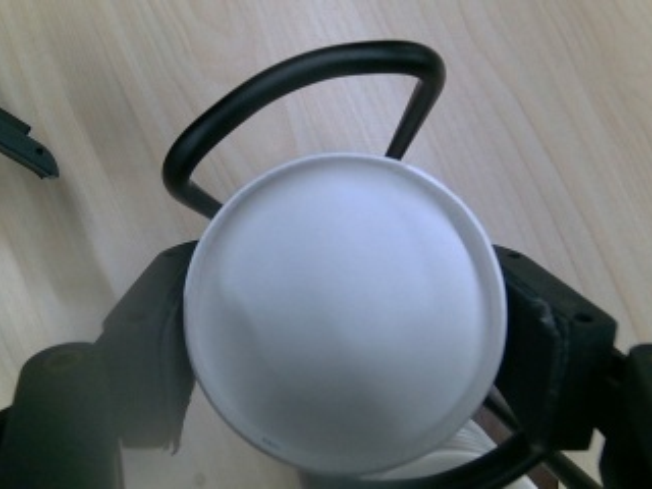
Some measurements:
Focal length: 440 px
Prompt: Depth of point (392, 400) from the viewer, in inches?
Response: 3.0 in.

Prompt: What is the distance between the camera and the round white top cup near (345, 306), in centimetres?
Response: Depth: 7.8 cm.

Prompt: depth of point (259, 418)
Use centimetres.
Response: Roughly 7.4 cm from the viewpoint.

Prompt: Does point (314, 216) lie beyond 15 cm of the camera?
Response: no

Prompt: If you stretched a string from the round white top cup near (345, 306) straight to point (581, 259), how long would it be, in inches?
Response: About 7.2 in, straight-line.

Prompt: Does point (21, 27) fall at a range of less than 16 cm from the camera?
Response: no

